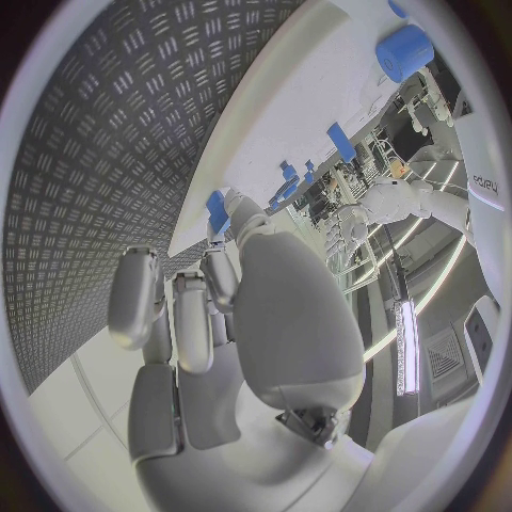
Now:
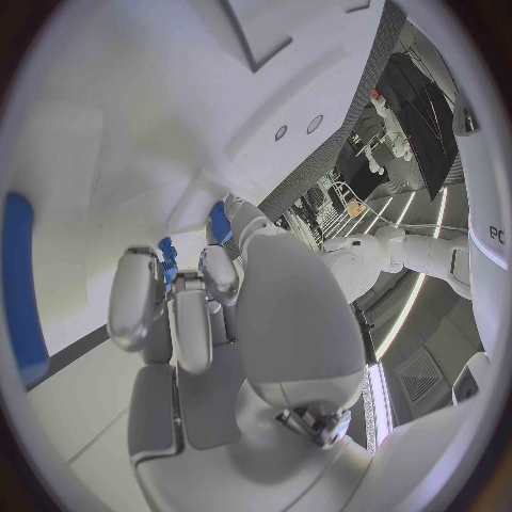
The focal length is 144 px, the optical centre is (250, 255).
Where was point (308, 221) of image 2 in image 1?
[355, 172]
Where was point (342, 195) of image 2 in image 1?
[385, 153]
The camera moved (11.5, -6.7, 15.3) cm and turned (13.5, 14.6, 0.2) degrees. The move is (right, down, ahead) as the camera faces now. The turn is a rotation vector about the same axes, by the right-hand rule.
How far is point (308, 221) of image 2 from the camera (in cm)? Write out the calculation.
Match in image 1: (355, 172)
Lens distortion: too large to triangulate
Depth by eye: about 69.7 cm
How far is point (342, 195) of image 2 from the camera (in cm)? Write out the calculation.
Match in image 1: (385, 153)
Lens distortion: too large to triangulate
Depth by eye: about 270.2 cm
